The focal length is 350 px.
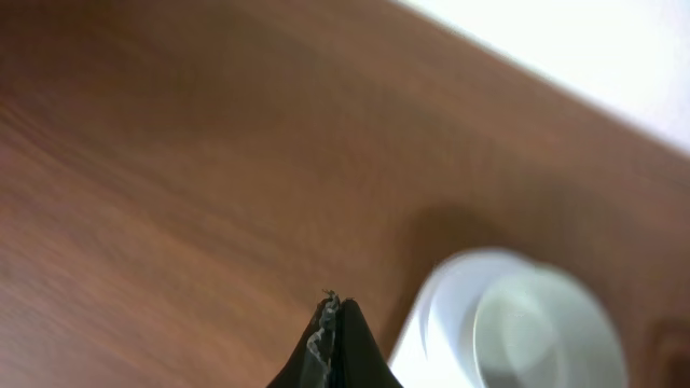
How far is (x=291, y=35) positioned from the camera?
0.431m

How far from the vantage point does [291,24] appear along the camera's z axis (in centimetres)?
43.8

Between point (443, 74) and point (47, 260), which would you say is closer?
point (47, 260)

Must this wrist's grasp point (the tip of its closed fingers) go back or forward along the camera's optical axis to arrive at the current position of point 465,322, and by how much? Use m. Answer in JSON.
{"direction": "forward", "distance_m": 0.172}

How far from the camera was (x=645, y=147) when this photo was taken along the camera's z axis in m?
0.476

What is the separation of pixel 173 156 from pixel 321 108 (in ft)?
0.538

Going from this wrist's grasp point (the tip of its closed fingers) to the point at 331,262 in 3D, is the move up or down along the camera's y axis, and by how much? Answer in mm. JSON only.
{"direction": "down", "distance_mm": 30}

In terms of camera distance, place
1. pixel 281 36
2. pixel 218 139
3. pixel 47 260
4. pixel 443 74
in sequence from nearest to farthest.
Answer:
pixel 47 260 < pixel 218 139 < pixel 281 36 < pixel 443 74

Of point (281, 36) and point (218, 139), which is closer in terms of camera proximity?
point (218, 139)

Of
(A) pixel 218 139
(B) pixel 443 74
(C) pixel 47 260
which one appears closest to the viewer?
(C) pixel 47 260

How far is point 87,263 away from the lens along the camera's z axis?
0.953 ft

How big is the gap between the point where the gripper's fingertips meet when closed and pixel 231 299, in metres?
0.235

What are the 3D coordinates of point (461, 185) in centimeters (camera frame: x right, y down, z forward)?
(13.0, -1.0, 39.2)

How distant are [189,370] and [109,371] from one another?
2.27 inches

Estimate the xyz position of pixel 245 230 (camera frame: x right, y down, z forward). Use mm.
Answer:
(-94, 33, 326)

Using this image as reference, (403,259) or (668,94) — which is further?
(668,94)

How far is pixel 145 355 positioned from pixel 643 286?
0.503 meters

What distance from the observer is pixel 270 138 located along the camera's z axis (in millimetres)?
369

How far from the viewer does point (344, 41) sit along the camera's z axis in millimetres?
444

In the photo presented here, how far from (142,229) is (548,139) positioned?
1.548ft

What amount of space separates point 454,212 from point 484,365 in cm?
15.4

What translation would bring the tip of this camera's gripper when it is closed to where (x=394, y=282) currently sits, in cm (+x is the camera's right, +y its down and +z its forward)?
(4.7, 5.0, 23.9)

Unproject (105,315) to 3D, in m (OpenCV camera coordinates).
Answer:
(-0.193, 0.097, 0.278)

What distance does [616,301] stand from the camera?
0.372 meters

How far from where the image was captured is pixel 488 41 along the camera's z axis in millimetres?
487

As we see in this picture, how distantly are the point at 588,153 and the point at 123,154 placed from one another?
1.772 ft

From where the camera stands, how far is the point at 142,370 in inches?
10.58
